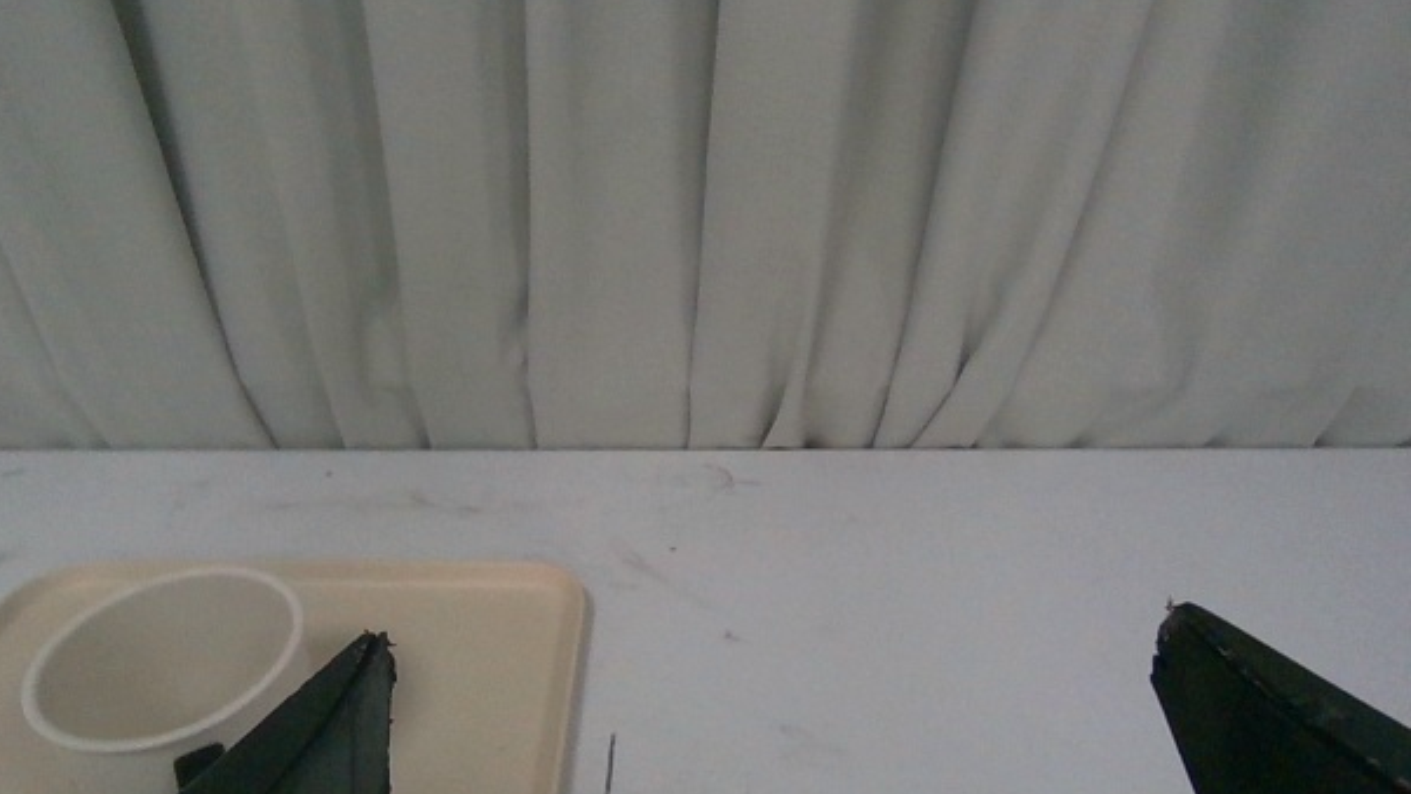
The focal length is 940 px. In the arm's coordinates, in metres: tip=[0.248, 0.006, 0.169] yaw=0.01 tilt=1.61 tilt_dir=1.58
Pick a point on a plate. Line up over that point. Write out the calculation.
Plate: at (473, 774)
Where the gripper would land: below the picture
Error right in the picture: about -0.095 m
Error up in the picture: about 0.209 m
Picture right, in the arm's axes = (cos(yaw), sin(yaw)) = (cos(0.01), sin(0.01)) = (1.000, 0.010)
Picture up, in the arm's axes = (-sin(yaw), cos(yaw)) = (-0.010, 1.000)
Move = error right * picture right + error up * picture up = -0.095 * (1.000, 0.010) + 0.209 * (-0.010, 1.000) = (-0.097, 0.208) m
Target = tip + move = (0.248, 0.006) + (-0.097, 0.208) = (0.151, 0.214) m
Length of the move = sqrt((-0.097)^2 + 0.208^2) = 0.230 m
Lined up already (within 0.02 m)? 0.230 >= 0.02, so no
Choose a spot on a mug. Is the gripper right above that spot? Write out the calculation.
Mug: at (160, 656)
Where the gripper would land: below the picture
Error right in the picture: about -0.224 m
Error up in the picture: about 0.223 m
Picture right, in the arm's axes = (cos(yaw), sin(yaw)) = (cos(0.01), sin(0.01)) = (1.000, 0.010)
Picture up, in the arm's axes = (-sin(yaw), cos(yaw)) = (-0.010, 1.000)
Move = error right * picture right + error up * picture up = -0.224 * (1.000, 0.010) + 0.223 * (-0.010, 1.000) = (-0.226, 0.221) m
Target = tip + move = (0.248, 0.006) + (-0.226, 0.221) = (0.022, 0.227) m
Length of the move = sqrt((-0.226)^2 + 0.221^2) = 0.316 m
Lined up (within 0.02 m)? 0.316 >= 0.02, so no
